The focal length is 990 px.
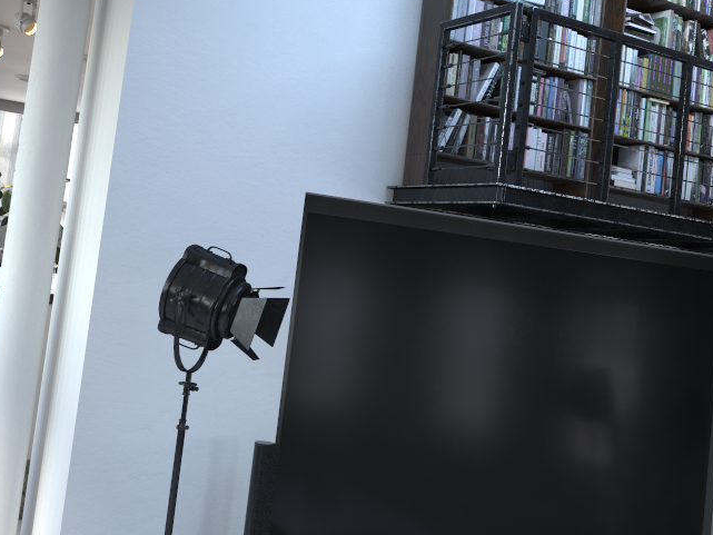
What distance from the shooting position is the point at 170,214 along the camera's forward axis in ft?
15.0

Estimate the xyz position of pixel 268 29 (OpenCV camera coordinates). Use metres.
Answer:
(-0.43, -1.16, 4.77)

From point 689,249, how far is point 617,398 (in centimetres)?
104

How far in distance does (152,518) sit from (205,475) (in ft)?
0.98

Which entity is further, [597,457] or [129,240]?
[597,457]

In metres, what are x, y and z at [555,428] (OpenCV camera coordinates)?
(1.20, 0.96, 5.95)

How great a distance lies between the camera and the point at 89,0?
189 inches

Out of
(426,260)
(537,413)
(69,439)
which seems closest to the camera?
(69,439)

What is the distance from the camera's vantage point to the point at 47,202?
15.5ft

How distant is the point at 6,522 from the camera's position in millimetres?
4730

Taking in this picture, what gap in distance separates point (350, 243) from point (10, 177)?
7.31 meters

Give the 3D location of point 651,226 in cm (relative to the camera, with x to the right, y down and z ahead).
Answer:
(146, -20, 484)

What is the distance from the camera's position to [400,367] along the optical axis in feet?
17.7

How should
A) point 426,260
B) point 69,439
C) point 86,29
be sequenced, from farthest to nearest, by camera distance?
point 426,260 → point 86,29 → point 69,439

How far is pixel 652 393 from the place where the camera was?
6.34m

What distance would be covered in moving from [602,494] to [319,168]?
2.83m

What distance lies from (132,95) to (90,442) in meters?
1.56

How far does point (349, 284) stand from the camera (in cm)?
521

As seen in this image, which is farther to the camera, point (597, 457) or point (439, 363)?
point (597, 457)

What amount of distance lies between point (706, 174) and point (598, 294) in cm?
99

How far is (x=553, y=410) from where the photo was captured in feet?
19.5

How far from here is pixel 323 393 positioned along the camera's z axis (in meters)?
5.16

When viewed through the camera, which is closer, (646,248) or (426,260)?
(426,260)
